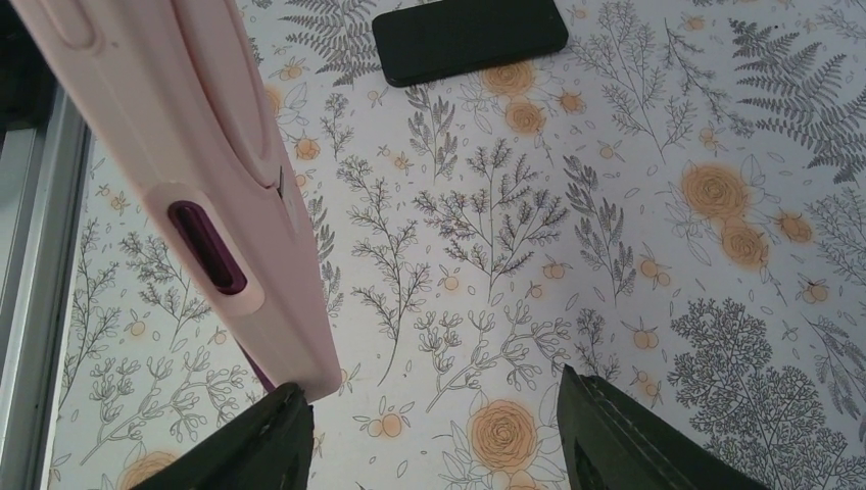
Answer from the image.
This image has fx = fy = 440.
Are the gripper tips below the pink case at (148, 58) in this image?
Yes.
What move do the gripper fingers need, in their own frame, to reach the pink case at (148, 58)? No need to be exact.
Left 0.04 m; up 0.07 m; back 0.01 m.
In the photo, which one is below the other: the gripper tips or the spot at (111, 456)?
The spot at (111, 456).
